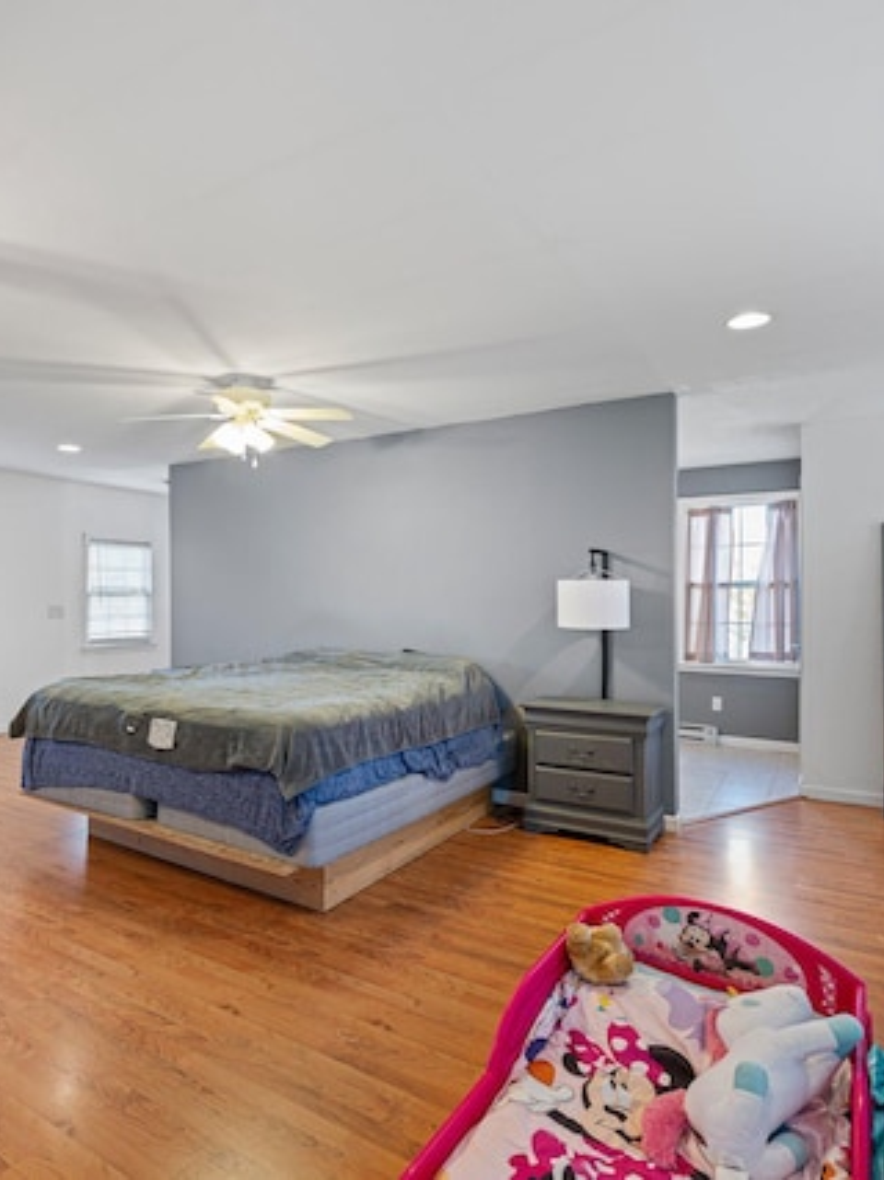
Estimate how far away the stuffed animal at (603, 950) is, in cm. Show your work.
Opposite edges: (566, 954), (633, 954)
True size ~ 18.8 cm
Apparent size = 633 - 566 = 67 px
Focal length ~ 740 px
Distance = focal length * true size / apparent size = 740 * 18.8 / 67 = 207.6 cm
